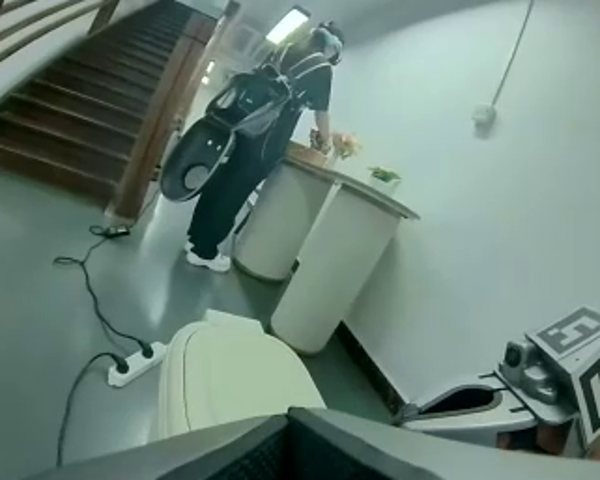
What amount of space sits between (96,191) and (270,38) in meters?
3.097

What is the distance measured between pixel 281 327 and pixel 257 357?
0.861 meters

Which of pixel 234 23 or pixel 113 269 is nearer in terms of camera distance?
pixel 113 269

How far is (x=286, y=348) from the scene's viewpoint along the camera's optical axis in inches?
18.49

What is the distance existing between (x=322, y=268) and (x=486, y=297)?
676 millimetres

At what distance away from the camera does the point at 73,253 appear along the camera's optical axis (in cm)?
105.2

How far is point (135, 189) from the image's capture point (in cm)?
160.9

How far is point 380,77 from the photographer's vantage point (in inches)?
84.23

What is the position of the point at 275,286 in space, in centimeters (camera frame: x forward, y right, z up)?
(179.0, -15.6, -30.1)

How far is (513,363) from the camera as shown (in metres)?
0.192

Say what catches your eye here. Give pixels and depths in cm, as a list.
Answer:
- staircase (66, 101): 186.9 cm

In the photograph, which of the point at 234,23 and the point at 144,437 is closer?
the point at 144,437

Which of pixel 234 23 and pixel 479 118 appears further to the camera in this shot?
pixel 234 23

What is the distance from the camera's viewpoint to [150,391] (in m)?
0.668

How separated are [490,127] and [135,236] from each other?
194.6cm

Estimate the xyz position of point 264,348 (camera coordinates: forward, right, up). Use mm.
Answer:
(440, -58, -178)

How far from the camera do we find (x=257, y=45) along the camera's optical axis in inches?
163.37

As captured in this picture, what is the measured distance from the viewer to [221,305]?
1.299m
